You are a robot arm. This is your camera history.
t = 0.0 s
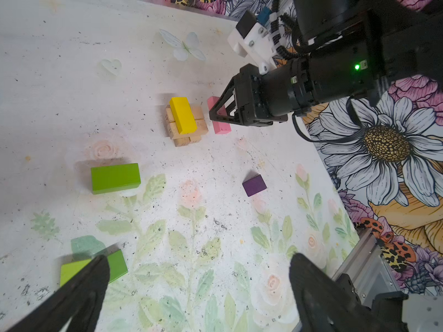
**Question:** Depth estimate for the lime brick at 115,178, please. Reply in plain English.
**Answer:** 0.238 m, roughly.

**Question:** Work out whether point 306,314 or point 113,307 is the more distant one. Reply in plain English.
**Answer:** That would be point 113,307.

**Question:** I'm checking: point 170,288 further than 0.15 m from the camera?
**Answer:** yes

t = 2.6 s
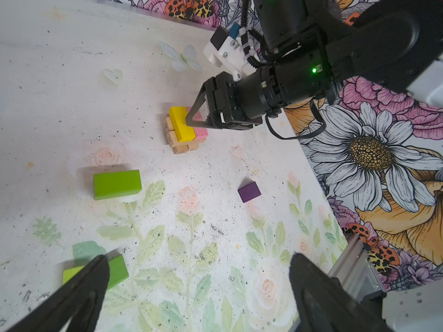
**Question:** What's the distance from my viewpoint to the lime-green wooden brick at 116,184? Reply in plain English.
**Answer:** The depth is 0.245 m.

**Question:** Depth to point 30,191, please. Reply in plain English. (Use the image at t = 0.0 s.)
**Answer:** I'd estimate 0.205 m.

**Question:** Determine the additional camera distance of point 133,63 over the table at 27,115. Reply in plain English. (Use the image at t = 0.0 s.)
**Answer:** The gap is 0.114 m.

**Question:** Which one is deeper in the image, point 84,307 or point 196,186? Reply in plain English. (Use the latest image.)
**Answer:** Point 196,186 is deeper.

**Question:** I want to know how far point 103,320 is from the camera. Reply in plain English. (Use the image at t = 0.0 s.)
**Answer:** It's roughly 0.214 m from the lens.

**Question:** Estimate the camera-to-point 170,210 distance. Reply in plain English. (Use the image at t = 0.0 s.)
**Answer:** About 0.297 m from the camera.

